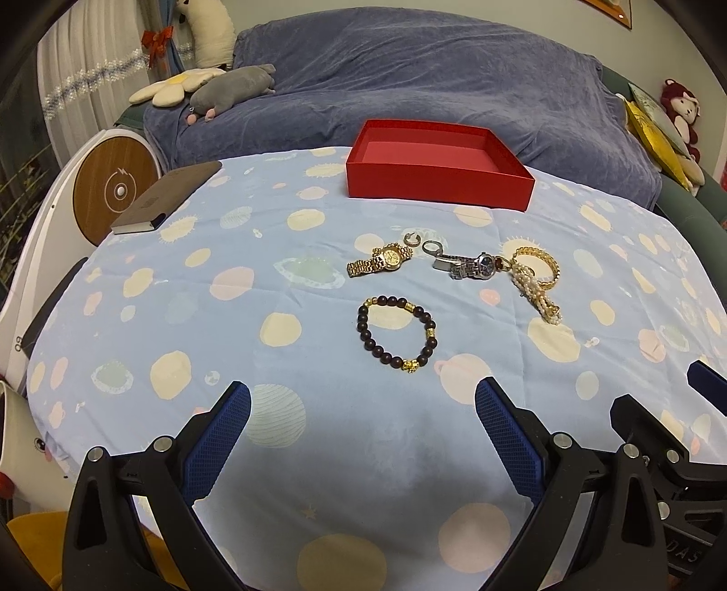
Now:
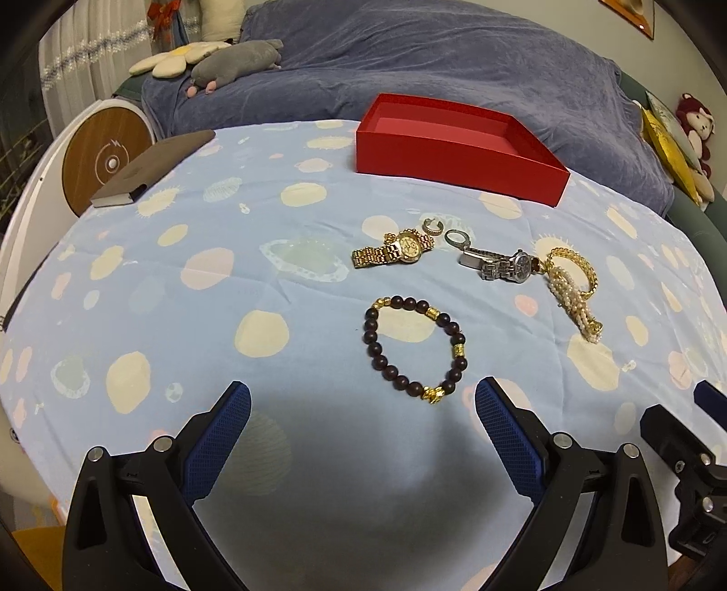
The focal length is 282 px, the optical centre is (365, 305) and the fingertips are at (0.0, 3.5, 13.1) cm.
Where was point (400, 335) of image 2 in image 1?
[385, 324]
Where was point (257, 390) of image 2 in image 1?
[278, 371]
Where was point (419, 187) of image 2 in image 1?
[401, 206]
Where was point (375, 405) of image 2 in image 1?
[367, 375]
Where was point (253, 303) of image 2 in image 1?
[272, 307]
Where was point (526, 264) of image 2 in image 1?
[490, 264]
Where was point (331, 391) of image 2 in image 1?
[335, 366]
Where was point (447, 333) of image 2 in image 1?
[422, 321]
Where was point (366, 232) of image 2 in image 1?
[358, 248]
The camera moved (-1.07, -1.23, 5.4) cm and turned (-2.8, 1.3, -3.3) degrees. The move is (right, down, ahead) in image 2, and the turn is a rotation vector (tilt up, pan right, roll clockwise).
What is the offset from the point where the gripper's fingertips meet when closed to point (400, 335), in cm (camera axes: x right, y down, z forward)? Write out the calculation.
In image 1: (385, 324)
Lens distortion: small
Without the rotation = (385, 324) rotated by (2.8, -1.3, 3.3) degrees = (378, 311)
Parallax in y = 311 - 335 = -24 px
Pixels from centre = 311 - 305 = 6 px
Depth = (focal length * move down - pixels from centre * move ahead) / parallax = (282 * (-1.23) - 6 * 5.4) / (-24) = (-346.86 - 32.4) / (-24) = -379.26 / (-24) = 15.8 cm
Right of the camera = (x - centre x) * depth / focal length = (400 - 365) * 15.8 / 282 = 2.0 cm
Down from the camera = (y - centre y) * depth / focal length = (335 - 305) * 15.8 / 282 = 1.7 cm
From the fingertips = (right, down, depth) - fingertips = (2.0, 1.7, 15.8) - (0.0, 3.5, 13.1) = (2.0, -1.8, 2.7) cm
Would closing now pinch that exact spot? no
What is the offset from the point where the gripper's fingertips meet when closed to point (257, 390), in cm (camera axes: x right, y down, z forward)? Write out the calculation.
In image 1: (278, 371)
Lens distortion: too large to triangulate
Estimated depth: about 14.0 cm
Right of the camera: about -5.8 cm
Down from the camera: about 4.6 cm
From the fingertips = (right, down, depth) - fingertips = (-5.8, 4.6, 14.0) - (0.0, 3.5, 13.1) = (-5.8, 1.1, 0.9) cm
Would closing now pinch that exact spot? no
